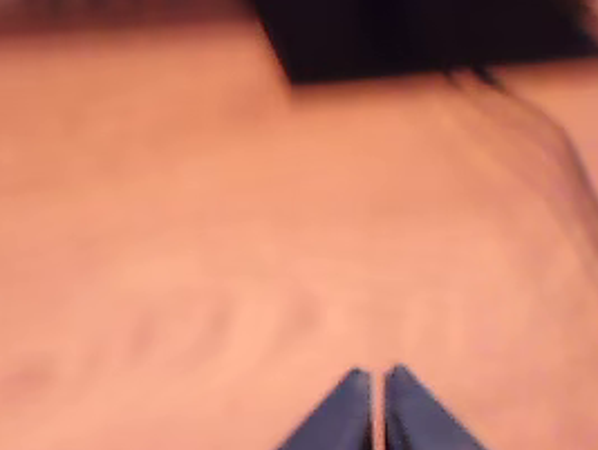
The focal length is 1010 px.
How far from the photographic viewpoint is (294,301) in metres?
0.342

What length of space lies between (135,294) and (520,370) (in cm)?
12.9

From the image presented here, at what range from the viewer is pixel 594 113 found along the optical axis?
45.5 cm

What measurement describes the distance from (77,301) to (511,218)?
6.41 inches

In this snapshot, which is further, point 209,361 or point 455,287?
point 455,287

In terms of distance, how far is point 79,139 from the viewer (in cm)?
42.4

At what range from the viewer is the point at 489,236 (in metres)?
0.375

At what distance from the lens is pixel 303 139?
0.429 m

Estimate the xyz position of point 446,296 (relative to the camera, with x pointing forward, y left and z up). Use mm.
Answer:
(345, -51, -25)

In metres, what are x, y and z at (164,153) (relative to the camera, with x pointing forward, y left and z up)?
(0.417, 0.055, 0.030)

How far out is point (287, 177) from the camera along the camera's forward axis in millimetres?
405

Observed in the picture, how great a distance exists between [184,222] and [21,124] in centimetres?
10.2

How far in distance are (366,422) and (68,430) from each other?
196 millimetres

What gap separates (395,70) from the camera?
476mm

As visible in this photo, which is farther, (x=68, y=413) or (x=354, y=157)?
(x=354, y=157)

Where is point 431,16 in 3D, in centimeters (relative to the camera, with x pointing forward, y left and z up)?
(52.5, -6.9, 11.0)

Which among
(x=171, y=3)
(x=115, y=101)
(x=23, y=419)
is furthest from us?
(x=171, y=3)

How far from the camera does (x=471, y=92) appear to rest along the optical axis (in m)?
0.468

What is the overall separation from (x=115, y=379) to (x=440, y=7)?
1.013 ft

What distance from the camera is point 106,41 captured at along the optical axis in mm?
504

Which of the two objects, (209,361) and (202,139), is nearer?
(209,361)

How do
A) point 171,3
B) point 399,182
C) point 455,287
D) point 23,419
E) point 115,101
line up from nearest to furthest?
point 23,419, point 455,287, point 399,182, point 115,101, point 171,3

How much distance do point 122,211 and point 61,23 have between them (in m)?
0.176
